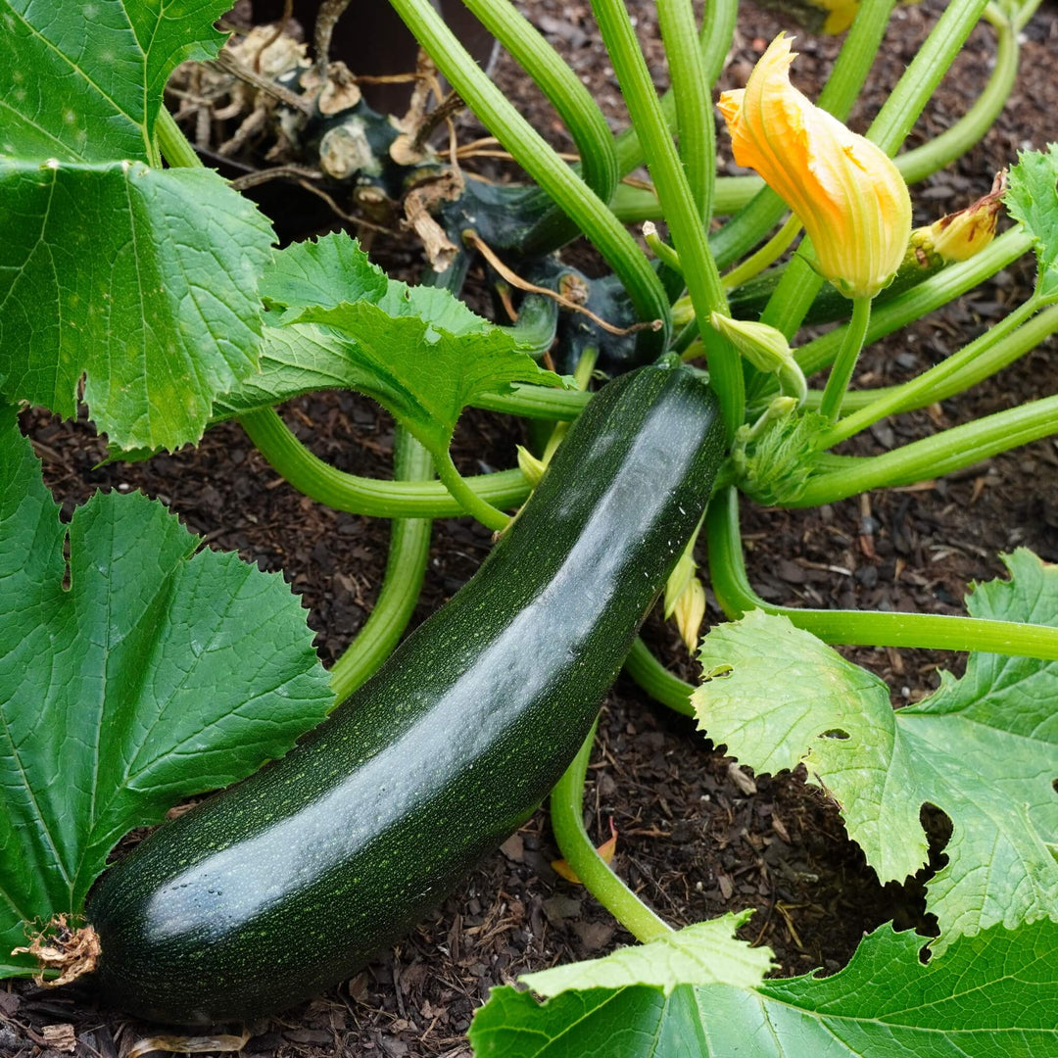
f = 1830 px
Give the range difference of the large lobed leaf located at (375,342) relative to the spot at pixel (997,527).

-11.9 inches, approximately.

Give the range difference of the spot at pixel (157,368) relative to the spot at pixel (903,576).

-11.6 inches, approximately.

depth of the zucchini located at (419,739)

Somewhere near 27.2 inches.

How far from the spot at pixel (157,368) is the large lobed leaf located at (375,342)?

roughly 3.2 inches

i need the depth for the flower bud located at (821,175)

That's 26.2 inches.

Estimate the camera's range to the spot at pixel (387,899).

I'd say 26.7 inches.

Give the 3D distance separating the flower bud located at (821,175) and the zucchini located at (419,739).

roughly 10.1 inches

